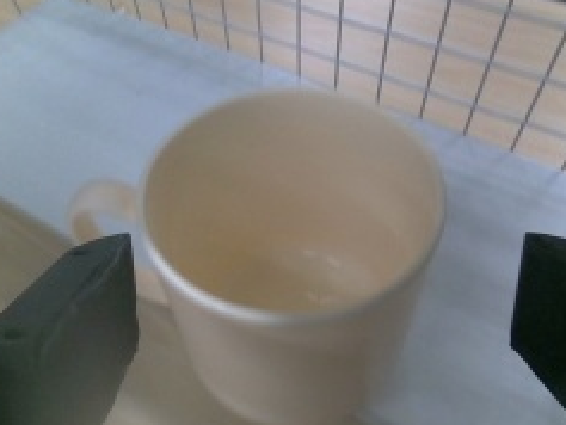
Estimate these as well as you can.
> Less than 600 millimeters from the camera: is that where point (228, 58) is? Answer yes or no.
Yes.
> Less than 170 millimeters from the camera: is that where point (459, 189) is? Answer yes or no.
No.
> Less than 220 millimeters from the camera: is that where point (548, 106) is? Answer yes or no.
No.
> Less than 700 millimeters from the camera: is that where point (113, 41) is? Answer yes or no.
Yes.
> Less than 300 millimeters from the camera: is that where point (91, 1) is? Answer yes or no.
No.
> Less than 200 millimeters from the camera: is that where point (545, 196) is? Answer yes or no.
No.
